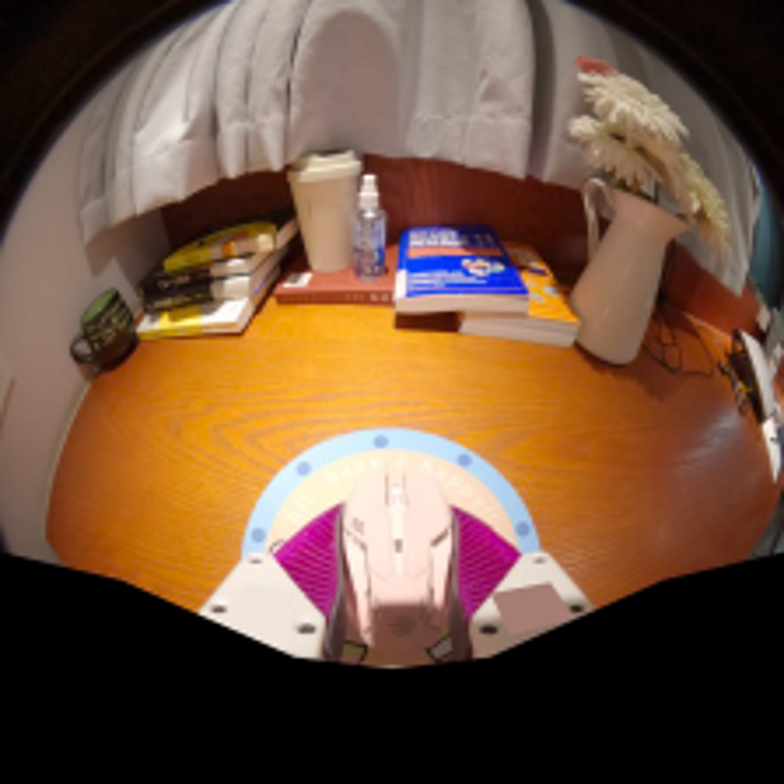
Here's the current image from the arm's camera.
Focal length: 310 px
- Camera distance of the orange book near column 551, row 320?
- approximately 0.312 m
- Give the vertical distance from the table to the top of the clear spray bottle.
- approximately 0.150 m
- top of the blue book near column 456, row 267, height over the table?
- approximately 0.063 m
